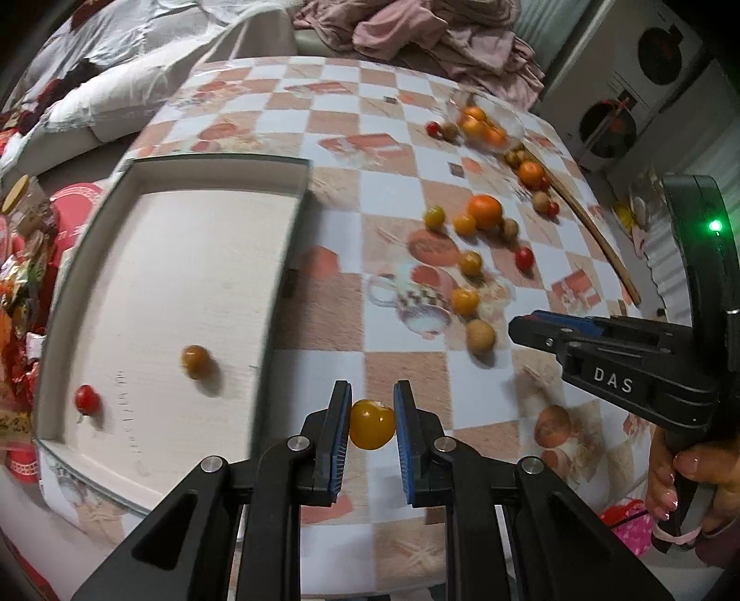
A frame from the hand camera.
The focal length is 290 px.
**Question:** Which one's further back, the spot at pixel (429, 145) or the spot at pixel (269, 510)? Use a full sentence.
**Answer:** From the camera's viewpoint, the farther of the spot at pixel (429, 145) and the spot at pixel (269, 510) is the spot at pixel (429, 145).

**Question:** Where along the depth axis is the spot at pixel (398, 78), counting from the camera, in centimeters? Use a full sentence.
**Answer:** The distance between the lens and the spot at pixel (398, 78) is 38.3cm.

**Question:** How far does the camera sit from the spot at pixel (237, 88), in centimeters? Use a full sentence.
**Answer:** The picture puts the spot at pixel (237, 88) at a depth of 30.6cm.

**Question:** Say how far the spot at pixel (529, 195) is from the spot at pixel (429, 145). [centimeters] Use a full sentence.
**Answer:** distance from the spot at pixel (529, 195) to the spot at pixel (429, 145) is roughly 15.3cm

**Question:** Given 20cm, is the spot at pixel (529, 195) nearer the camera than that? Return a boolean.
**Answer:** False

